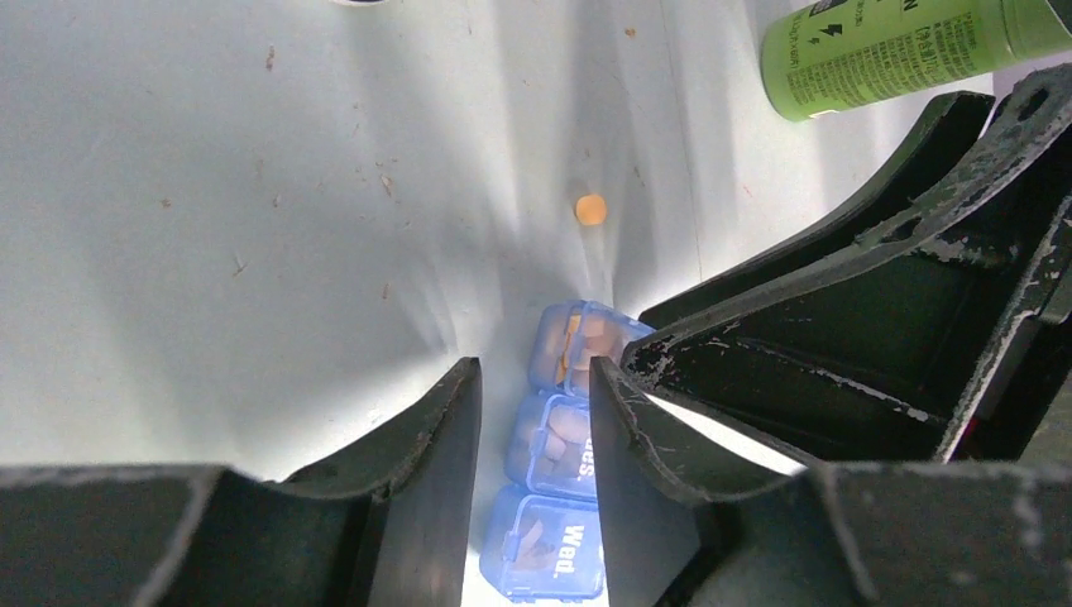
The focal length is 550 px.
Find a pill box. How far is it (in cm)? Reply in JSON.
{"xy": [582, 331], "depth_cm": 16.2}
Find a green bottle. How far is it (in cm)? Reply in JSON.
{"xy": [853, 51], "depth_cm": 22.2}
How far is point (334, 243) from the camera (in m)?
0.14
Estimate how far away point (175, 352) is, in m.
0.12
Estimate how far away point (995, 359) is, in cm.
11.6
